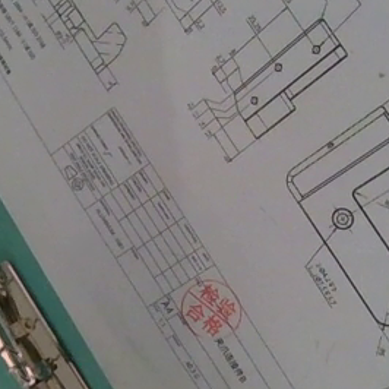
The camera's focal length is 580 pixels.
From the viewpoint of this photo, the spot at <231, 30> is 20.9 centimeters away.
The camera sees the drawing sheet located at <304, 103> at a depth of 19.9 centimeters.
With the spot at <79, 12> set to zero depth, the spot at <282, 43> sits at -4.3 centimeters.
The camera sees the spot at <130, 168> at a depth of 24.3 centimeters.
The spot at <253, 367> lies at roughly 22.8 centimeters from the camera.
